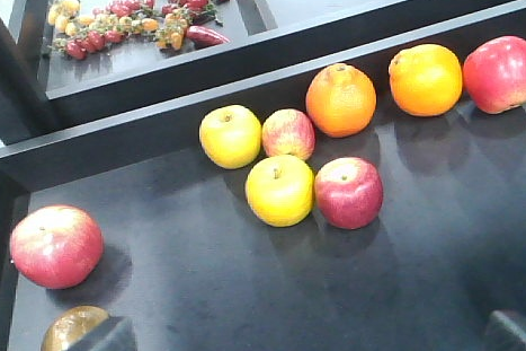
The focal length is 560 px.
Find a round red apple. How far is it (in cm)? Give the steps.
Pixel: (58, 242)
Edges: (27, 215), (87, 276)
Size in pixels = √((87 − 27)² + (276 − 215)²) = 86 px
Real size ≈ 9.4 cm
Distance = focal length × real size / size in pixels = 560 × 9.4 / 86 = 61.2 cm
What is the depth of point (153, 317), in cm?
60.3
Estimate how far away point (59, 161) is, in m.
0.758
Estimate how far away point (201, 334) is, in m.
0.579
